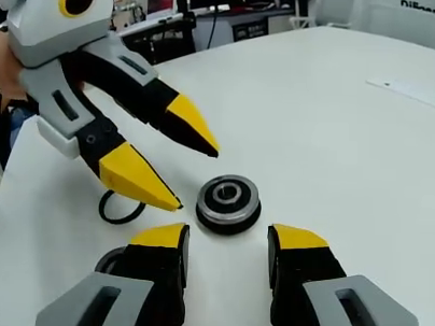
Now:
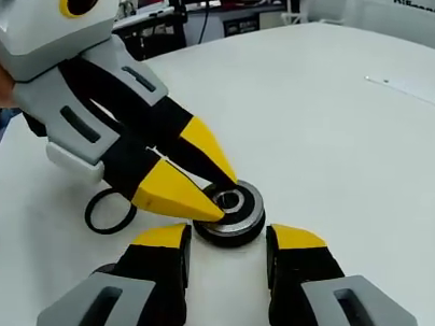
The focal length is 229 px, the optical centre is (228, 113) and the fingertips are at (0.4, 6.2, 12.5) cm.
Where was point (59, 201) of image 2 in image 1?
[69, 196]
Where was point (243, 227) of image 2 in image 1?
[239, 215]
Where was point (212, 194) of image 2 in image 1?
[214, 186]
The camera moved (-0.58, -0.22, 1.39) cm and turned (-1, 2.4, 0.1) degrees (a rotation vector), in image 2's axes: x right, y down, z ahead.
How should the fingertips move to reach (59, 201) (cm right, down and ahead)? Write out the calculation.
Same point in image 1: (69, 196)
Lens distortion: too large to triangulate
Depth ≈ 14.8 cm
Right of the camera ≈ -14.7 cm
Down from the camera ≈ 7.7 cm
From the fingertips = (right, down, depth) - fingertips = (-14.7, 7.7, 14.8) - (0.4, 6.2, 12.5) = (-15.1, 1.5, 2.3) cm
Between the fingers? no
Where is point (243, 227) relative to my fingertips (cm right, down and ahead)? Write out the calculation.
Same point in image 1: (239, 215)
Lens distortion: too large to triangulate
Depth ≈ 11.3 cm
Right of the camera ≈ 0.8 cm
Down from the camera ≈ 6.2 cm
From the fingertips = (right, down, depth) - fingertips = (0.8, 6.2, 11.3) - (0.4, 6.2, 12.5) = (0.4, 0.0, -1.2) cm
Between the fingers? yes
